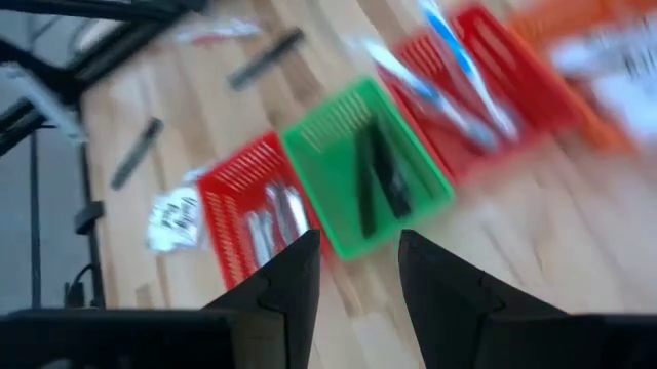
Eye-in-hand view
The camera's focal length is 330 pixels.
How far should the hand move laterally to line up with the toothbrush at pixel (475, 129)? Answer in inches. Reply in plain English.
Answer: Measured sideways from the fingers, the position of the toothbrush at pixel (475, 129) is 5.0 in right.
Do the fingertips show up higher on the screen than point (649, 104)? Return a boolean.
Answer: False.
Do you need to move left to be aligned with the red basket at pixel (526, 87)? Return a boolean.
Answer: False
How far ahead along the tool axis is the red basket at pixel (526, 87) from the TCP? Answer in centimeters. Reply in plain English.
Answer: Looking down the gripper's axis, the fingertips are behind the red basket at pixel (526, 87) by 21.5 cm.
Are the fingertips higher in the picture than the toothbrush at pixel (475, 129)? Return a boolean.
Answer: False.
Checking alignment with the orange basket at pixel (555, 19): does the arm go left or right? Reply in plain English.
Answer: To reach the orange basket at pixel (555, 19), the hand has to go right.
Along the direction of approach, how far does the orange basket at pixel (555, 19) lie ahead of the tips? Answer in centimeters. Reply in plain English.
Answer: The orange basket at pixel (555, 19) lies ahead of the gripper tips, along the gripper axis, by 25.5 cm.
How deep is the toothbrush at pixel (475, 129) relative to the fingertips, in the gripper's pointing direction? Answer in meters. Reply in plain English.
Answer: In the gripper's forward direction, the gap from the tips to the toothbrush at pixel (475, 129) measures 0.217 m.
